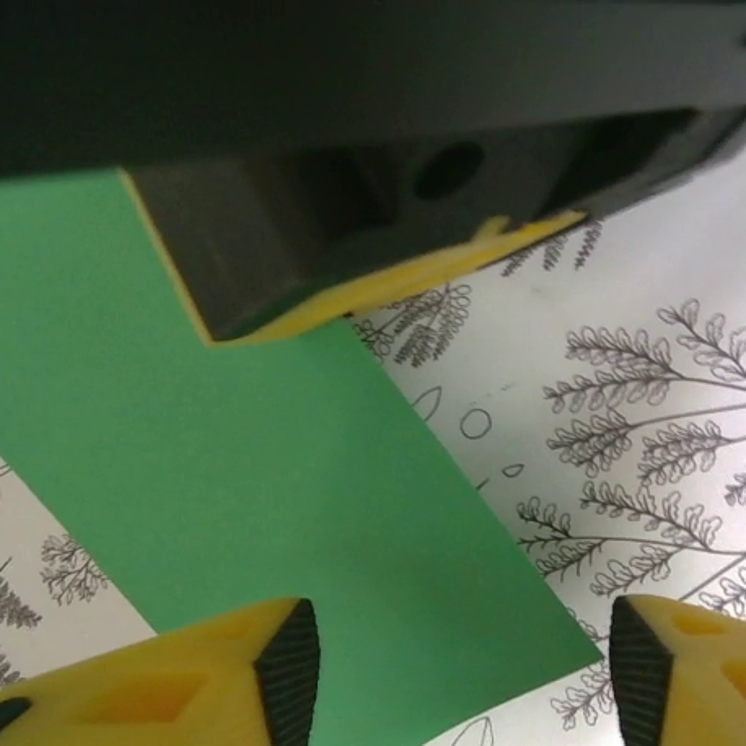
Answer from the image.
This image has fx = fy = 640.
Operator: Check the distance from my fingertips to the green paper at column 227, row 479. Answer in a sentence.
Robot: From the fingertips, the distance to the green paper comes to 0.068 m.
